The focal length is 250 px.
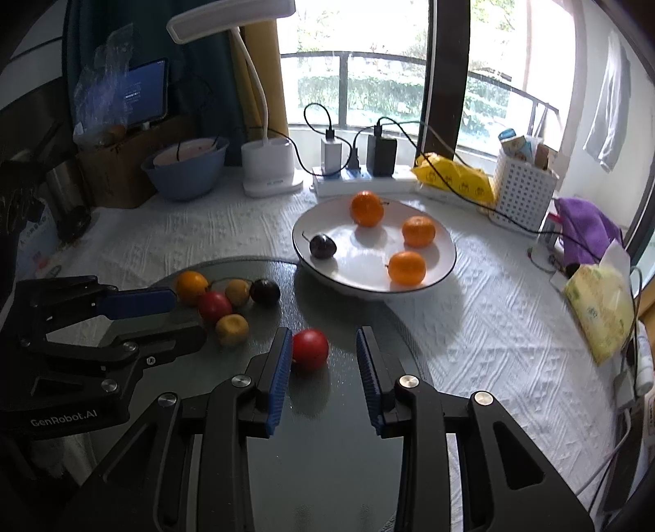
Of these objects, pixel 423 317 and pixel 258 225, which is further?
pixel 258 225

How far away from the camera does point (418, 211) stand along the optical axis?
11.97 inches

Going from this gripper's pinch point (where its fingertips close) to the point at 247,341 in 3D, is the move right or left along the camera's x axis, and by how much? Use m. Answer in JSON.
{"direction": "left", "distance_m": 0.065}

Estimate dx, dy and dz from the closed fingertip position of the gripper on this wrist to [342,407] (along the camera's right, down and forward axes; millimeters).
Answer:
(12, 62, 28)

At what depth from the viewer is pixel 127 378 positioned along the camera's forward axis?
7.5 centimetres

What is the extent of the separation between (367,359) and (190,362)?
15.9cm

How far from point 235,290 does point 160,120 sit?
18.67 inches

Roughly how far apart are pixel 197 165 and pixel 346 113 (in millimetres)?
1667

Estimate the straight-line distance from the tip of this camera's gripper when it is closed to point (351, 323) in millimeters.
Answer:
86

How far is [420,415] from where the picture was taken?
61 millimetres

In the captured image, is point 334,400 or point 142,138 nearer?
point 334,400

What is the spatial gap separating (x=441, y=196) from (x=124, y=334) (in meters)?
0.433

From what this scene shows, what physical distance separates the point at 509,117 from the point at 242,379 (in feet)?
7.197

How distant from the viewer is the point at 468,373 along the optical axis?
0.170 meters

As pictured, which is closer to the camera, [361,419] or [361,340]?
[361,340]

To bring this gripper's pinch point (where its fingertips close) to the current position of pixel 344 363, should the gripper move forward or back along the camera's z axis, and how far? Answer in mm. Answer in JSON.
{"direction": "forward", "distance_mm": 55}

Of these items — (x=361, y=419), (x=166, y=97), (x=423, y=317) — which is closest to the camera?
(x=361, y=419)

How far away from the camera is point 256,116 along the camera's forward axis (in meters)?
0.388

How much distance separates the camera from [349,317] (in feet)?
0.711

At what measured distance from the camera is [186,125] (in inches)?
17.27

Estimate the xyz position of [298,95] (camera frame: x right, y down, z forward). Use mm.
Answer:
(-194, -1335, 1627)

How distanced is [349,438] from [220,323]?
0.426ft

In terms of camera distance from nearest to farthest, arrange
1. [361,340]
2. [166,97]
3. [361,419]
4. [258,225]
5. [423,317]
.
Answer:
1. [361,340]
2. [361,419]
3. [423,317]
4. [258,225]
5. [166,97]

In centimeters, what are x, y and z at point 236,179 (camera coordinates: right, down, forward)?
(-16.6, -16.9, 44.3)

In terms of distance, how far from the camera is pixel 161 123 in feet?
1.219

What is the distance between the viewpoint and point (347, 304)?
22.8 cm

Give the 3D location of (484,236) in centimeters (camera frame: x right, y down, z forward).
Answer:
(23.4, -4.5, 31.0)
